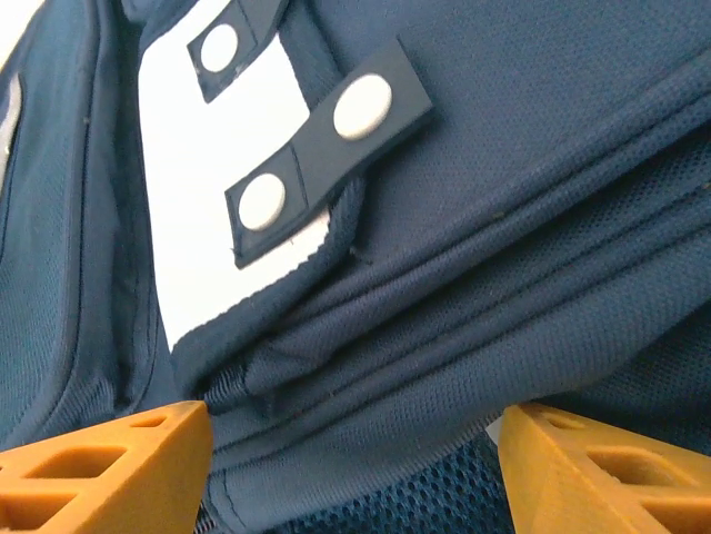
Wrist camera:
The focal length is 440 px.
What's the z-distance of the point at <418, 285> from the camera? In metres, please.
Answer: I'd say 0.073m.
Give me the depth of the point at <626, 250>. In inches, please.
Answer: Maybe 2.9in.
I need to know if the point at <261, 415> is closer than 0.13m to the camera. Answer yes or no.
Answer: yes
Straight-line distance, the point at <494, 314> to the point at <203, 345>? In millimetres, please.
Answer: They're about 59mm apart.
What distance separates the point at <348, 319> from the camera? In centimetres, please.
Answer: Roughly 7.8cm.
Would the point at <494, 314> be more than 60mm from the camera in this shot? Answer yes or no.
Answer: yes
